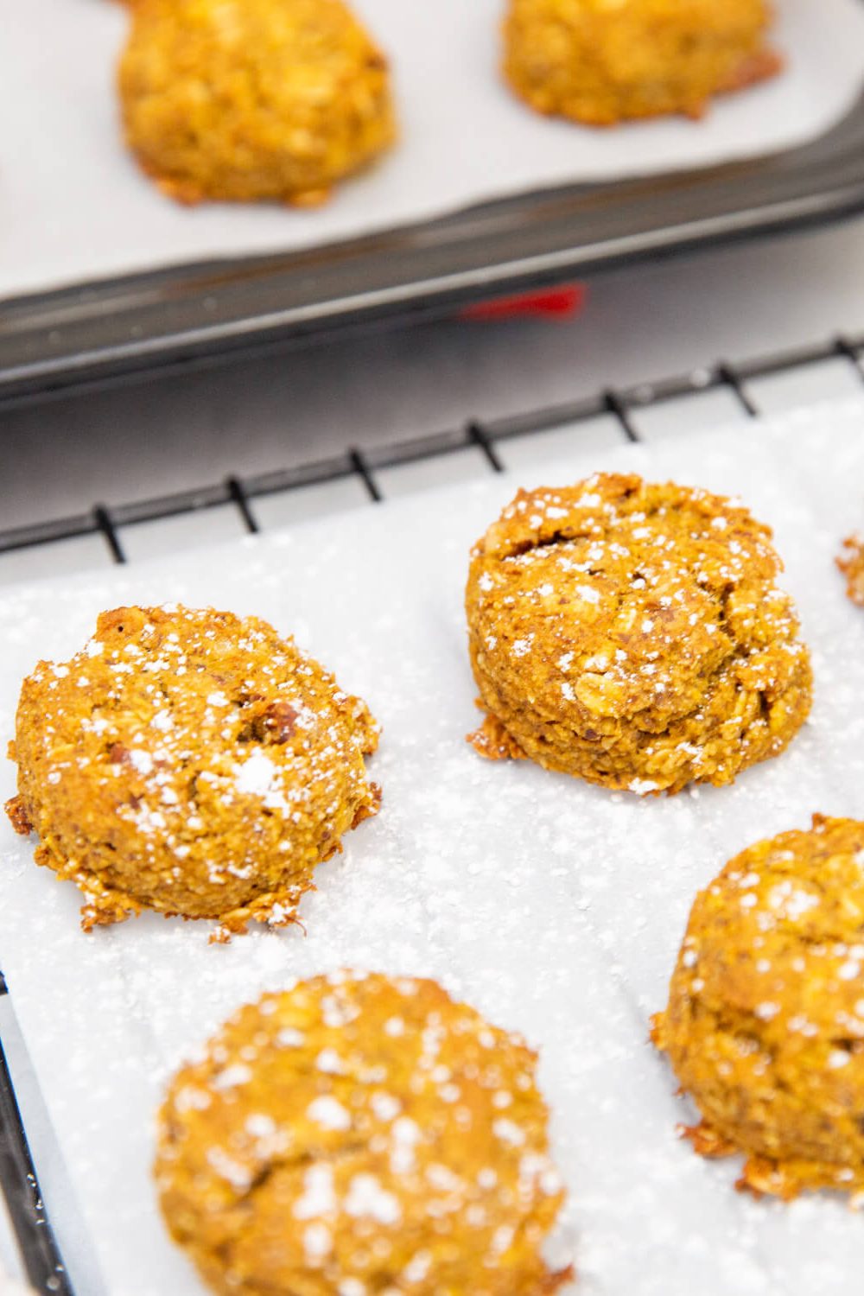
How far is the golden brown cookie at <632, 635> from me, looking through this camera? Use cm. -> 37.0
At what distance from the camera does the spot at <708, 912> appear? Use cm. -> 34.8
What is the Euclidean distance between the spot at <708, 912> and the golden brown cookie at <632, 635>? Use cm. -> 4.6
